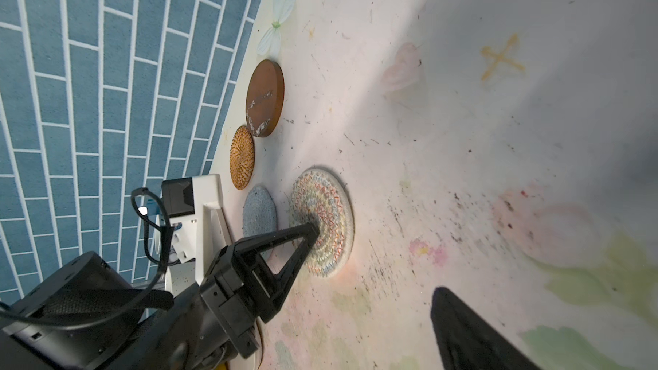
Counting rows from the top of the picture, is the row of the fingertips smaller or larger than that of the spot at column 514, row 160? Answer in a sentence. The row number is larger for the fingertips.
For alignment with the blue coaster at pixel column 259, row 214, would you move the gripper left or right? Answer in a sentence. To bring the tool in line with the blue coaster at pixel column 259, row 214, nudge it left.
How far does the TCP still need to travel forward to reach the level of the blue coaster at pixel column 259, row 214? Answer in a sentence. Measured along the approach axis, the fingertips are short of the blue coaster at pixel column 259, row 214 by 23.7 centimeters.
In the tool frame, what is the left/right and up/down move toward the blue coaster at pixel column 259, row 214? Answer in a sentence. The sideways and vertical offset from the gripper's axis to the blue coaster at pixel column 259, row 214 is 7.9 centimeters left and 14.7 centimeters down.
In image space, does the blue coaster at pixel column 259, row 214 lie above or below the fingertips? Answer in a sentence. In the picture, the blue coaster at pixel column 259, row 214 is above the fingertips.
